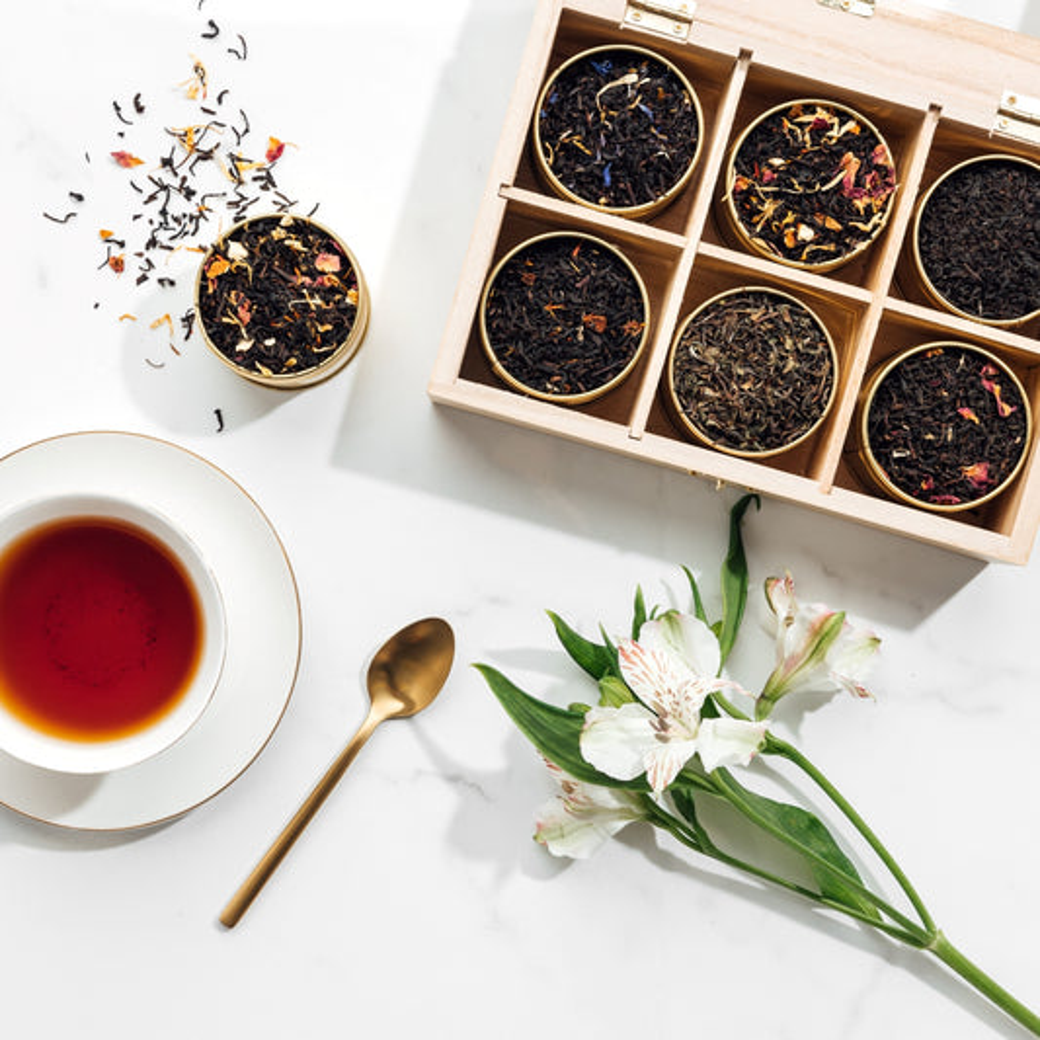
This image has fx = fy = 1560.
Need depth of the flower stem at <767, 875> from the camera.
A. 23.4 centimeters
B. 36.4 centimeters
C. 56.9 centimeters
Answer:
C
From this vantage point, how far off is the gold tin at <742, 229>?
A. 54.0 centimeters
B. 344.2 centimeters
C. 100.2 centimeters
D. 185.7 centimeters
Answer:
A
Let me check the distance from the white alstroemeria flower at <668, 709> to the flower stem at <767, 875>.
A. 5.8 centimeters
B. 3.3 centimeters
C. 10.2 centimeters
D. 17.9 centimeters
Answer:
C
How wide does the gold tin at <742, 229> measure?
A. 23.7 centimeters
B. 11.8 centimeters
C. 3.0 centimeters
D. 5.9 centimeters
Answer:
D
For this photo, is the gold teaspoon at <389, 699> or the white alstroemeria flower at <668, 709> closer to the camera?
A. the gold teaspoon
B. the white alstroemeria flower
Answer:
B
Roughly how far is the gold teaspoon at <389, 699> from the spoon handle at <297, 824> in the actual scene?
A. 5.7 centimeters
B. 8.6 centimeters
Answer:
A
